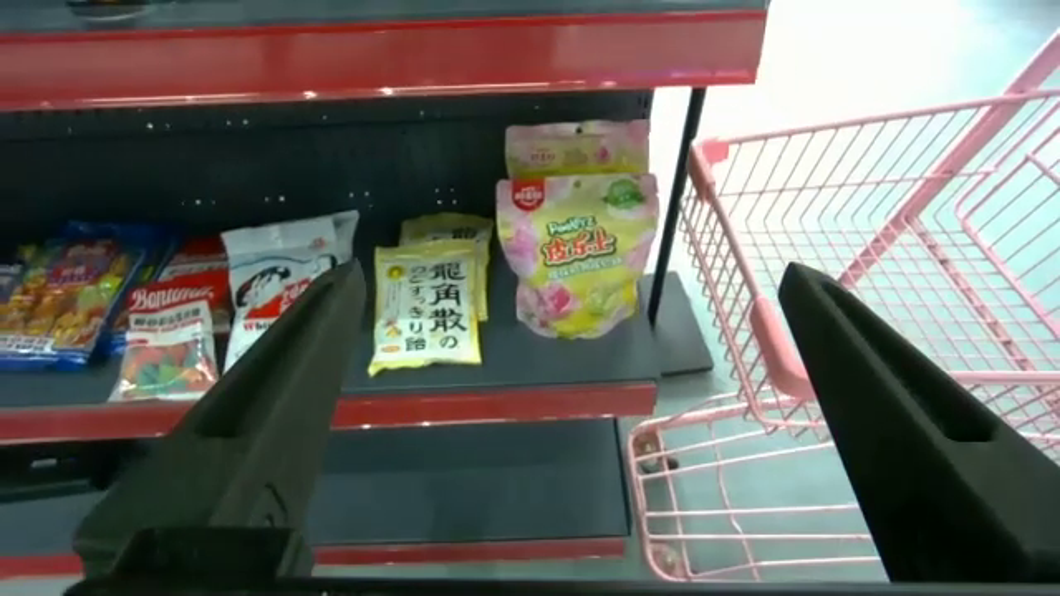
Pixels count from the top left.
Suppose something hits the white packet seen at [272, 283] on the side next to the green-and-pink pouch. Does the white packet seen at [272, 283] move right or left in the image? Left.
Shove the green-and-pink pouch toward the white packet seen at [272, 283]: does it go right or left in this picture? Left.
